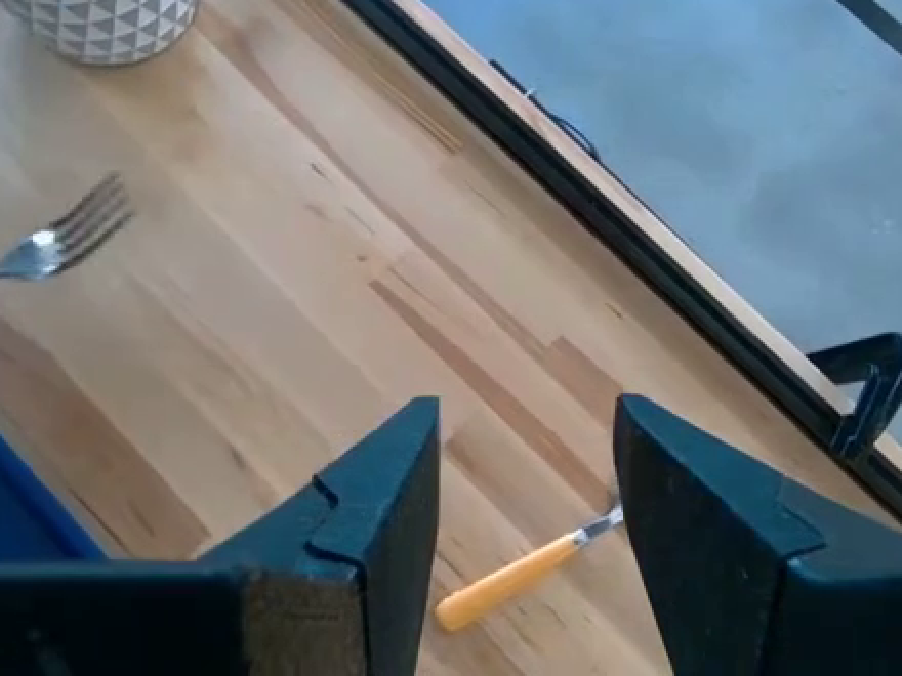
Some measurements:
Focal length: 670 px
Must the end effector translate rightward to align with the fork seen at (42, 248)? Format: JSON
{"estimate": false}
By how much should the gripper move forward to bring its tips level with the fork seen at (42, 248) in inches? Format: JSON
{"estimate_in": 7.3}
